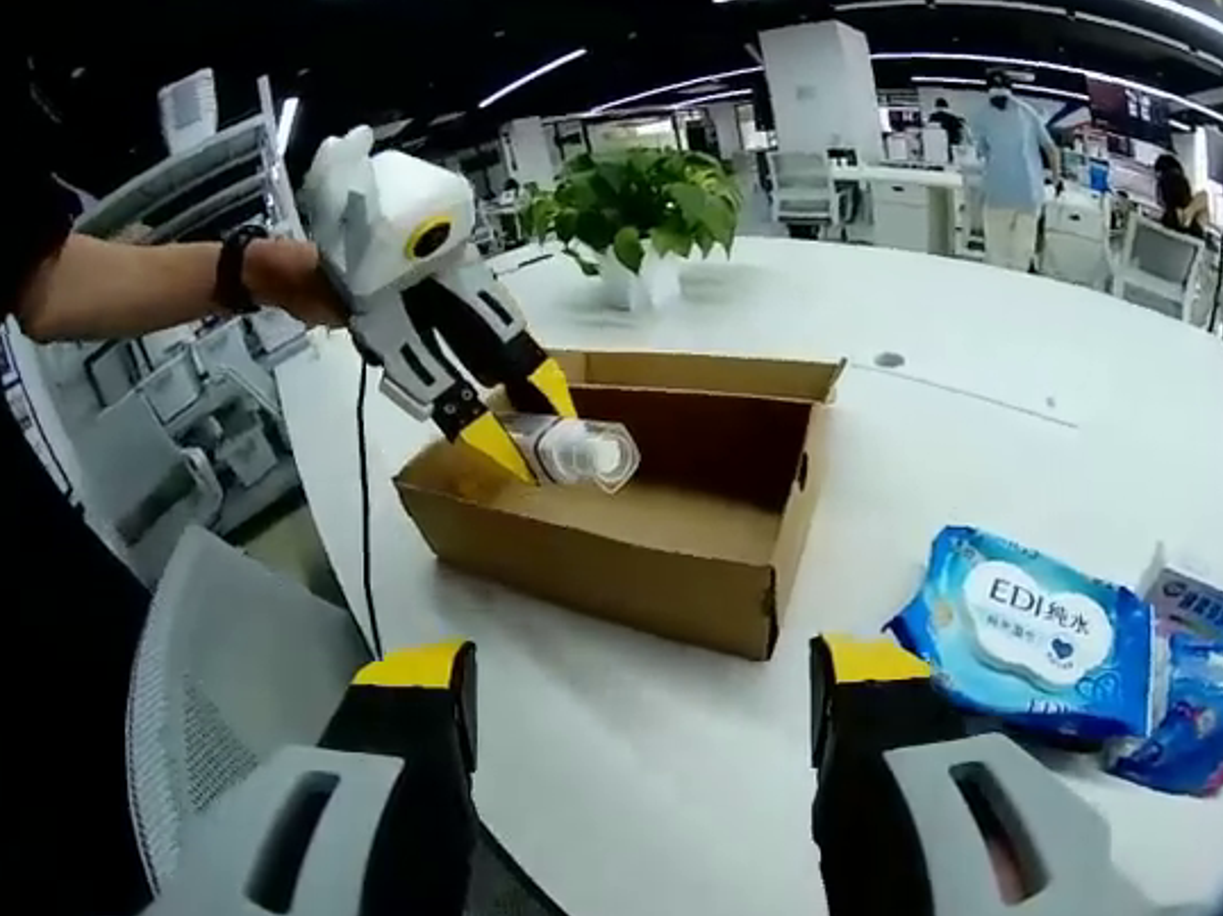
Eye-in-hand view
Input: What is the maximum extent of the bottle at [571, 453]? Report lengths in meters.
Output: Roughly 0.063 meters.
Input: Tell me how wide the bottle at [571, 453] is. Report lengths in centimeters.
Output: Roughly 3.3 centimeters.
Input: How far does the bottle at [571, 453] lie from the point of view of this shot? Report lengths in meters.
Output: 0.227 meters.
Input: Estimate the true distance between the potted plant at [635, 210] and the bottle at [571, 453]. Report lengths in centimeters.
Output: Somewhere around 59.1 centimeters.
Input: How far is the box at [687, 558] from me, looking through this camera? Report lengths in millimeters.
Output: The camera is 232 millimeters from the box at [687, 558].
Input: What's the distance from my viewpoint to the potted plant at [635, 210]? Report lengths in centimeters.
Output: It's 69.4 centimeters away.
